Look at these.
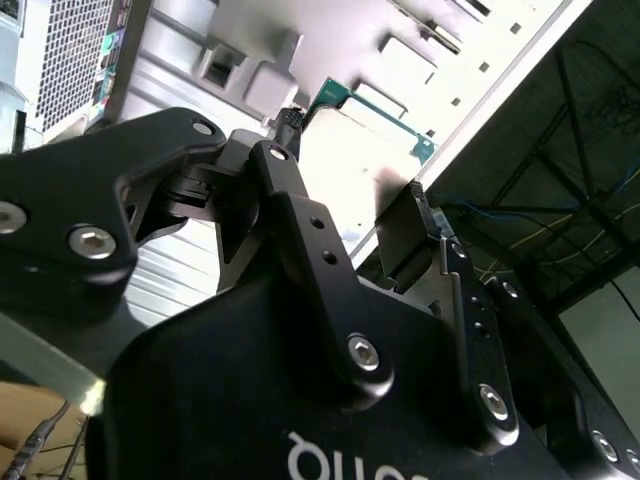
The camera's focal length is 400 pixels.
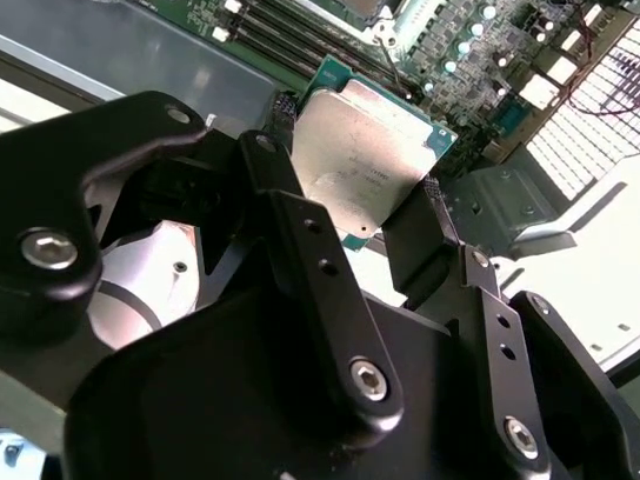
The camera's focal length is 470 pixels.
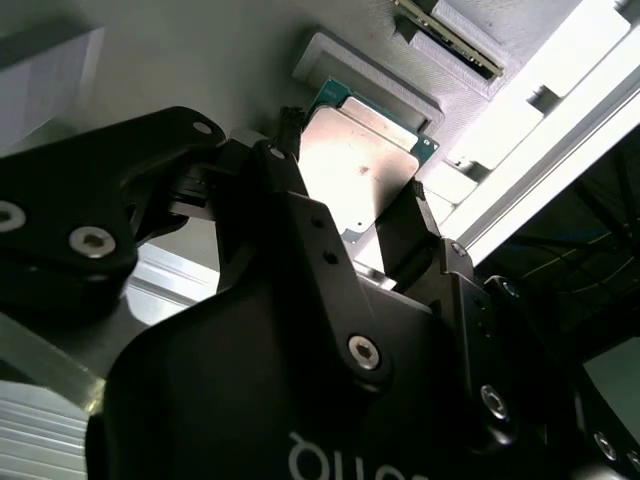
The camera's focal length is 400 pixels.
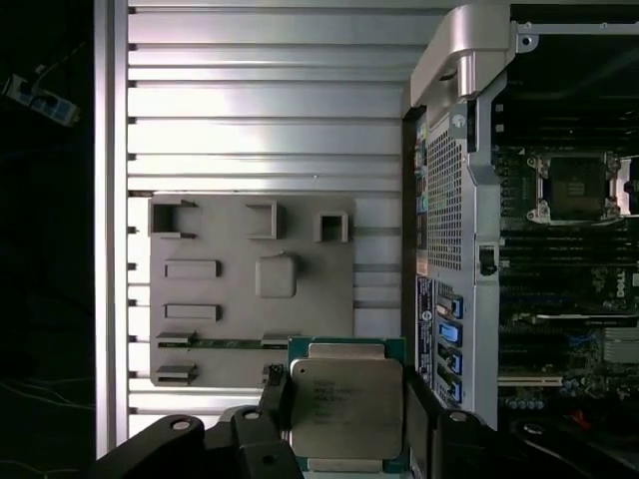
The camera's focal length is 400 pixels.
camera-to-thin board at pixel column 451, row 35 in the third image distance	121 mm
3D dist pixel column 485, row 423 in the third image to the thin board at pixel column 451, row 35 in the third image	109 mm
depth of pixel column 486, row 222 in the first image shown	1457 mm
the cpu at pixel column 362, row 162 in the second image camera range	156 mm
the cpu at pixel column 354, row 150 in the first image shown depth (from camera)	141 mm
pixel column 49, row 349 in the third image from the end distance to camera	63 mm
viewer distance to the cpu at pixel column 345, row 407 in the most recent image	149 mm
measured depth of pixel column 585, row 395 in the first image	97 mm
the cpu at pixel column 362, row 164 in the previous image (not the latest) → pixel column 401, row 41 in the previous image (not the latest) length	47 mm
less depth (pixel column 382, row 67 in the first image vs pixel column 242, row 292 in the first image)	pixel column 242, row 292 in the first image
